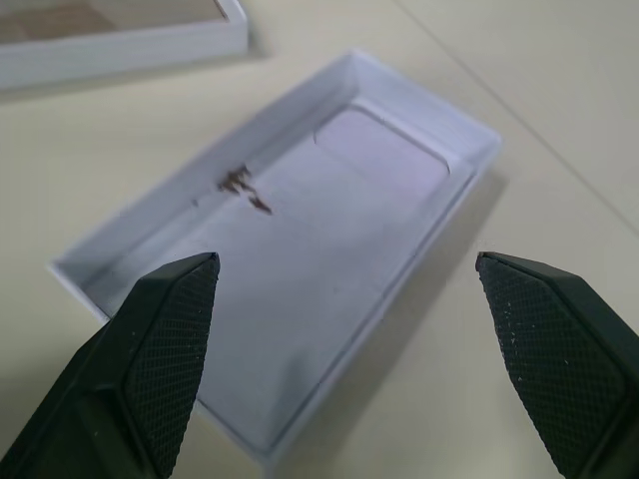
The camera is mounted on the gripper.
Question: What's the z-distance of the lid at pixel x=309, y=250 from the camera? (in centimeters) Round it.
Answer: 19

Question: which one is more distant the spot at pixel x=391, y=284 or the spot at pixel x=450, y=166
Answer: spot at pixel x=450, y=166

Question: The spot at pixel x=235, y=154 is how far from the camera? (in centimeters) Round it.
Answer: 21

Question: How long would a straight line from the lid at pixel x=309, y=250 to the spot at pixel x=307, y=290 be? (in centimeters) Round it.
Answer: 2

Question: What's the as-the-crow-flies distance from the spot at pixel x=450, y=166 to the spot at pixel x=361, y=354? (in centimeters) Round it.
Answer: 14

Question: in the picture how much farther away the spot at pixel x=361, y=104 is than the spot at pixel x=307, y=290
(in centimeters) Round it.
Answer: 8

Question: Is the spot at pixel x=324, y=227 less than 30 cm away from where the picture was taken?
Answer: Yes.

